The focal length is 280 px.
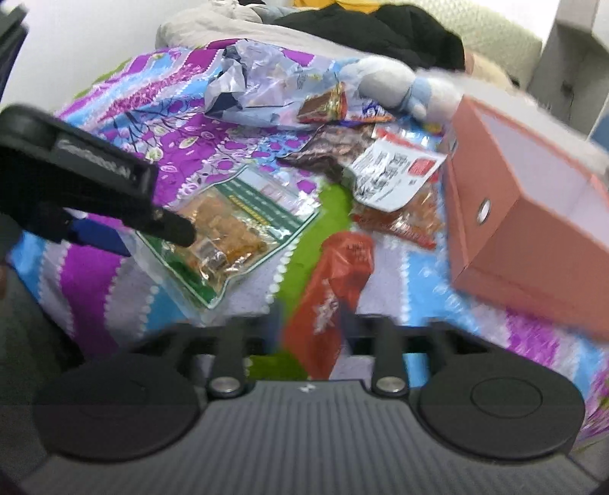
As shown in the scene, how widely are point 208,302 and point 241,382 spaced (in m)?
0.155

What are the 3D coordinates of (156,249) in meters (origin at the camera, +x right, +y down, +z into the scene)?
(-0.129, 0.011, 0.215)

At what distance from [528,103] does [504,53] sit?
1.037 meters

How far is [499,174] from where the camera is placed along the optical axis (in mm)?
211

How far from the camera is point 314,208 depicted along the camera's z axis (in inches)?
11.30

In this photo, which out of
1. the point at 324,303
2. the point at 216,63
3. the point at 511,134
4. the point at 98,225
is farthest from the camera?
the point at 216,63

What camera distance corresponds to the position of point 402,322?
21.4cm

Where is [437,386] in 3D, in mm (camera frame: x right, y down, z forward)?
(29, 34, 52)

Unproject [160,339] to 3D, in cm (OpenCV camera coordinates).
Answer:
(-4.6, 3.2, 7.5)

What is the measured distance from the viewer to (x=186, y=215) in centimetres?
24.3

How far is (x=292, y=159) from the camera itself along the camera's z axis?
1.120 ft

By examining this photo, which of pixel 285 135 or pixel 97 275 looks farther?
pixel 285 135

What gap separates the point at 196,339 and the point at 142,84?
0.609 meters

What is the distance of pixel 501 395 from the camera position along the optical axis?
0.145ft

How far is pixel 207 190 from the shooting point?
0.275 m

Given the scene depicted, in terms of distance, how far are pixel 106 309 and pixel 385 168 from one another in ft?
1.085

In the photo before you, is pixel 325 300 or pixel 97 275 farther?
pixel 97 275

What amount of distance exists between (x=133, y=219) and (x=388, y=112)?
0.522m

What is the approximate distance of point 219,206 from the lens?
25.9 cm

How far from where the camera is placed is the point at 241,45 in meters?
0.345

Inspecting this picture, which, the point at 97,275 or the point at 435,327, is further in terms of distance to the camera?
the point at 97,275

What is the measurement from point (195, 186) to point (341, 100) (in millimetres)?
267

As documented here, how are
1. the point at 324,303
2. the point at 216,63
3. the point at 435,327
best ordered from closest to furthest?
the point at 435,327 < the point at 324,303 < the point at 216,63
